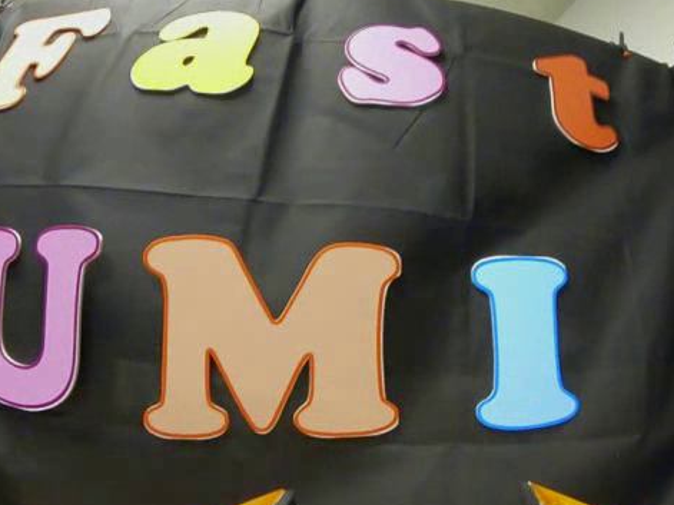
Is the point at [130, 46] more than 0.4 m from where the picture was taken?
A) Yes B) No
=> A) Yes
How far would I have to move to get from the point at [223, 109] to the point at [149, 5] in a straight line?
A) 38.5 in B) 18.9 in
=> B) 18.9 in
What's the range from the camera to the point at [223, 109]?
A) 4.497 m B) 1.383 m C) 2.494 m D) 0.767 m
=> D) 0.767 m
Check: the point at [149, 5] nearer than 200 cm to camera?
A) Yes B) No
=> A) Yes
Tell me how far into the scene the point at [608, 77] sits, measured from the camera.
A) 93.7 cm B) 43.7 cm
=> A) 93.7 cm
